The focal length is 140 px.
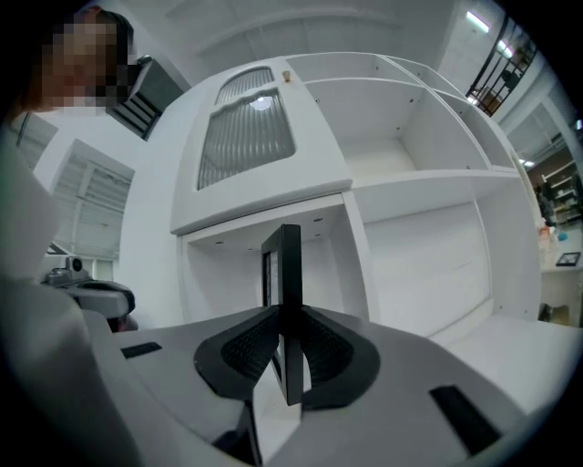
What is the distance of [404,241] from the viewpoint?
366mm

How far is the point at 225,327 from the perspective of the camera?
0.060m

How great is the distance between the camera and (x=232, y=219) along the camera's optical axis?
195 millimetres

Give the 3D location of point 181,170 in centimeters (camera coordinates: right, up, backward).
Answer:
(-22.7, 14.5, -22.2)

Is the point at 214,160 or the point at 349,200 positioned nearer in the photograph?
the point at 349,200

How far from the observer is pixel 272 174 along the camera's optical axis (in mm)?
176

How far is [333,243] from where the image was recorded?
1.128ft

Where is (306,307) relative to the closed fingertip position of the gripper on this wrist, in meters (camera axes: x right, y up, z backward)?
(0.019, -0.001, 0.003)

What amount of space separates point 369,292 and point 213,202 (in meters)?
0.246

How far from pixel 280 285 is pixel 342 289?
0.958 ft

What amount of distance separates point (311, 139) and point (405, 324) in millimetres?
549

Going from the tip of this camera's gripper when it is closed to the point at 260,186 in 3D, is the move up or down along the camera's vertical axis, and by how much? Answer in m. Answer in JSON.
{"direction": "up", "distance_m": 0.125}

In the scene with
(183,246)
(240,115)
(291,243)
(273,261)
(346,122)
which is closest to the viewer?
(291,243)

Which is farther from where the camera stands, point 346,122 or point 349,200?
point 346,122

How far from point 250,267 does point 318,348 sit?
1.191 ft

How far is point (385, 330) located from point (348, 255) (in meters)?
0.159

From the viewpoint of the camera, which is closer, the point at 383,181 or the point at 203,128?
the point at 383,181

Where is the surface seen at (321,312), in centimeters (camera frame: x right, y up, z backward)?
(2.2, -5.4, -9.5)

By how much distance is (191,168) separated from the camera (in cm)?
21.6

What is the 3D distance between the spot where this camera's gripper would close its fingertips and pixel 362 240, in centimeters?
11.8

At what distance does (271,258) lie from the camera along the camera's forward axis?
0.143 m

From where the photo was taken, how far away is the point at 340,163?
16.0 centimetres

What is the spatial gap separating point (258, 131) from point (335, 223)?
0.223 meters

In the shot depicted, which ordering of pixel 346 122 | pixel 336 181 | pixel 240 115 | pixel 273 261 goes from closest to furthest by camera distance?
pixel 273 261 → pixel 336 181 → pixel 240 115 → pixel 346 122

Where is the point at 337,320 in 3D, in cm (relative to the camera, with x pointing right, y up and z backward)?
(3.0, -5.2, -7.9)

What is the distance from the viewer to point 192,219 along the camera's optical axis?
0.191 meters

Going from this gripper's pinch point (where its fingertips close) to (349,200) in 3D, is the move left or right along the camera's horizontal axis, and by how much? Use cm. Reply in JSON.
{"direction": "right", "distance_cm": 8.2}
